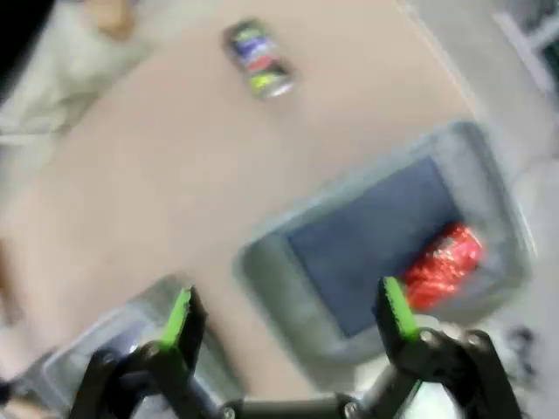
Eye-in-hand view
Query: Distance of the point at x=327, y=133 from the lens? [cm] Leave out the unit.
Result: 38.4
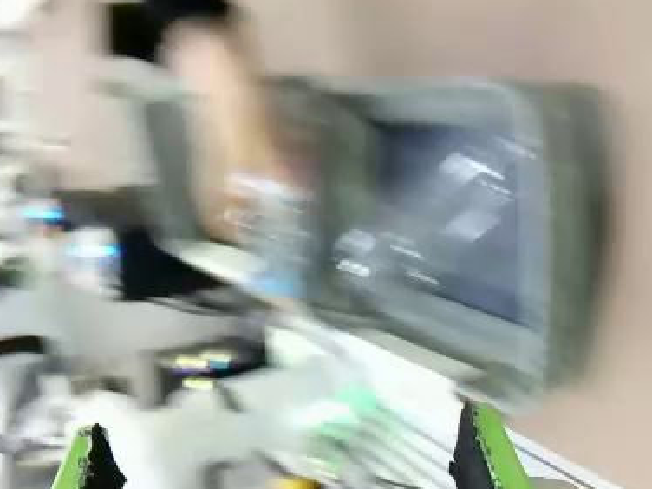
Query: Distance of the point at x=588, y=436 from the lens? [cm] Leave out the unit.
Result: 45.4
